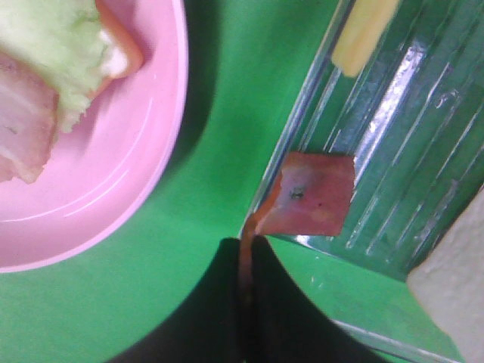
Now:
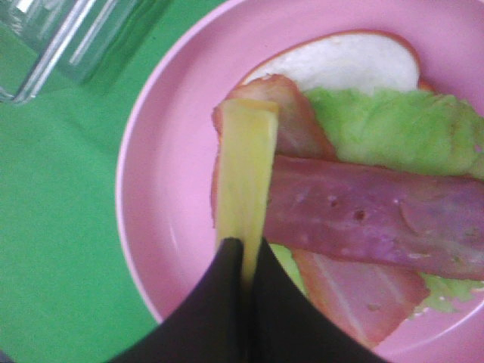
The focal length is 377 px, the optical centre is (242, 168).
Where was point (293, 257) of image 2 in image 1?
out of view
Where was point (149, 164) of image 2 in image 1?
out of view
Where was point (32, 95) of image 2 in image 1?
out of view
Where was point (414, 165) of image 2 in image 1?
out of view
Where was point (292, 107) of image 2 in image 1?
out of view
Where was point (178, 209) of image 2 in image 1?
out of view
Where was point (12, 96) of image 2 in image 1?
out of view
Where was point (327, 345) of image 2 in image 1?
on the gripper
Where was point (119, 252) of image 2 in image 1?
out of view
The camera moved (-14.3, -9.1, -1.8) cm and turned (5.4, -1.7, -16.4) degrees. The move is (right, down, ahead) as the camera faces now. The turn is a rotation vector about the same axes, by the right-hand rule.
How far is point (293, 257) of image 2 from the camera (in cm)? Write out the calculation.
Same point in image 1: out of view, so can't triangulate
Depth ~ 17.4 cm
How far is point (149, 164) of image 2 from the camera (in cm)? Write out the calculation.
Same point in image 1: out of view, so can't triangulate
Depth ~ 19.2 cm
